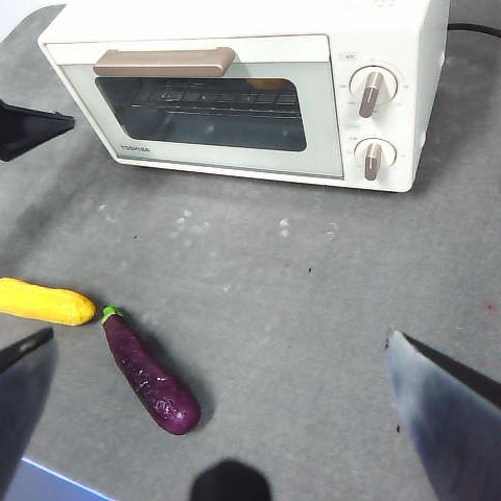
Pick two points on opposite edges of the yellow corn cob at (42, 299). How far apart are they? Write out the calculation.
True span ≈ 3.3 cm
Opposite edges: (38, 318), (45, 287)
Apparent span = √((45 - 38)² + (318 - 287)²) = 32 px
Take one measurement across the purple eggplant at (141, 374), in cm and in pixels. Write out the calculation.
True span ≈ 3.1 cm
Opposite edges: (130, 384), (157, 361)
Apparent span = √((157 - 130)² + (384 - 361)²) = 35 px
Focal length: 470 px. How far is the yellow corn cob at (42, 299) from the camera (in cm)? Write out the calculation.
Depth = focal length · true span / apparent span = 470 · 3.3 / 32 = 48.5 cm
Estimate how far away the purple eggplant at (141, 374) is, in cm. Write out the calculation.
Depth = focal length · true span / apparent span = 470 · 3.1 / 35 = 41.6 cm
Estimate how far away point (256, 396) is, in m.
0.415
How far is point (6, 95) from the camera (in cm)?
83.2
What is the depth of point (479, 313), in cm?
40.3
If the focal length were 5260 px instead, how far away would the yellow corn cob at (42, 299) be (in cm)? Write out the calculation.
Depth = focal length · true span / apparent span = 5260 · 3.3 / 32 = 542.4 cm
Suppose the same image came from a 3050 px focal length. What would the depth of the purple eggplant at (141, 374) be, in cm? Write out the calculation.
Depth = focal length · true span / apparent span = 3050 · 3.1 / 35 = 270.1 cm
